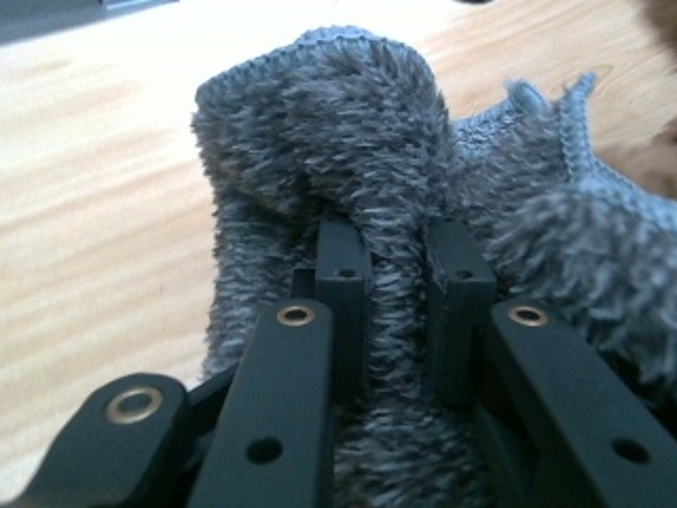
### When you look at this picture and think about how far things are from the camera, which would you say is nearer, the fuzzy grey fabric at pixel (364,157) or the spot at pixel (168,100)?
the fuzzy grey fabric at pixel (364,157)

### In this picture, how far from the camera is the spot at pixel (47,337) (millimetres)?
209mm

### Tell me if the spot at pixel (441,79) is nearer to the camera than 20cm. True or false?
false

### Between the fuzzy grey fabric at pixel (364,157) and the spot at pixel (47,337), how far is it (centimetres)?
18.2cm

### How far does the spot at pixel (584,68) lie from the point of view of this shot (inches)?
12.6in

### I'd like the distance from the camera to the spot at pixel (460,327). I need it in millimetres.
84mm

